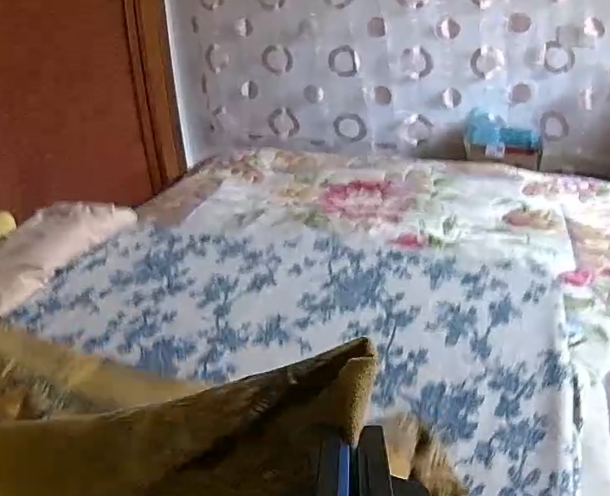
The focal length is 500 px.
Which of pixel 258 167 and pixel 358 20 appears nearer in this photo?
pixel 258 167

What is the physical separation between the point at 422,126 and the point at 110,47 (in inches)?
53.76

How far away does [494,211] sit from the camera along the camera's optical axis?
47.37 inches

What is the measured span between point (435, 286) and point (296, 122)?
2.00 meters

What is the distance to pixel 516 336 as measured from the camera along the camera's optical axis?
36.9 centimetres

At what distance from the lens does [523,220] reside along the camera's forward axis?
1.15 metres

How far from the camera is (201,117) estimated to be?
2.49 metres

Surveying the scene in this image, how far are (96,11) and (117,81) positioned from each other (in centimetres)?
22.8

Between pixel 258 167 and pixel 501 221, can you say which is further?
pixel 258 167

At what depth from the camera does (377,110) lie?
7.170ft

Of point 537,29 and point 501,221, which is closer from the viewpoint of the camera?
point 501,221

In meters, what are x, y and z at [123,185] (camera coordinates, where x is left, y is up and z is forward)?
(0.545, 0.197, 1.442)

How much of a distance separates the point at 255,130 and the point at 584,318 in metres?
1.93

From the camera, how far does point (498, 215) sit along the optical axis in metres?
1.19

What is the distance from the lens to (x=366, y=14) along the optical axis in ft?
6.58

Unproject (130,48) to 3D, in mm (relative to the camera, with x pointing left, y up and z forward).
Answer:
(534, 616, 1390)

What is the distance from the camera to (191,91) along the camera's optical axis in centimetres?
244.1

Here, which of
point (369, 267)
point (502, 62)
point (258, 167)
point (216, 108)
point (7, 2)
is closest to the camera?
point (369, 267)

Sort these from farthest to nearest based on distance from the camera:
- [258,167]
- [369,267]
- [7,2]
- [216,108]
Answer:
[216,108], [258,167], [7,2], [369,267]

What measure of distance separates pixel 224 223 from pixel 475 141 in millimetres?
1181

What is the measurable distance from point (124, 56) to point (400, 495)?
154.2 cm

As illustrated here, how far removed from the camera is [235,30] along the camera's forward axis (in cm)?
222.1

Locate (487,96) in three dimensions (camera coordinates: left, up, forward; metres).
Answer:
(-0.762, 0.668, 1.996)
